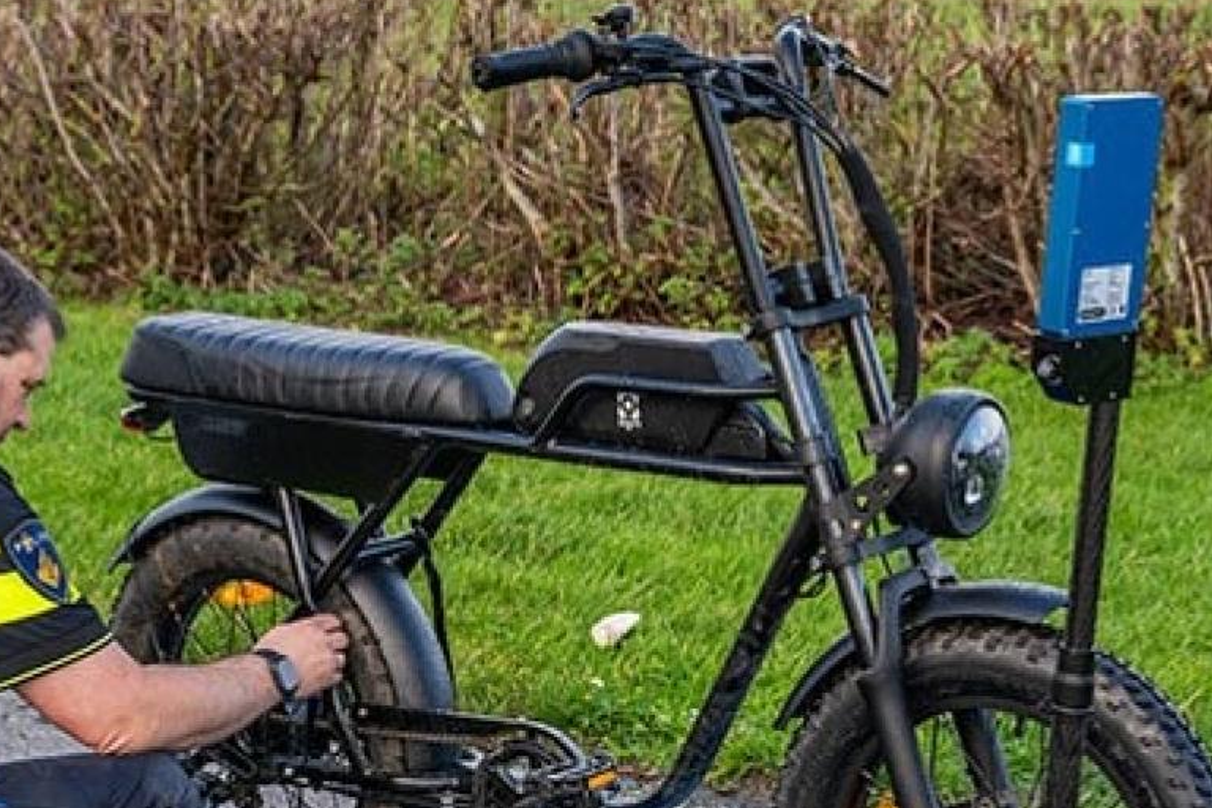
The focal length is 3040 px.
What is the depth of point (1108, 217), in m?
3.678
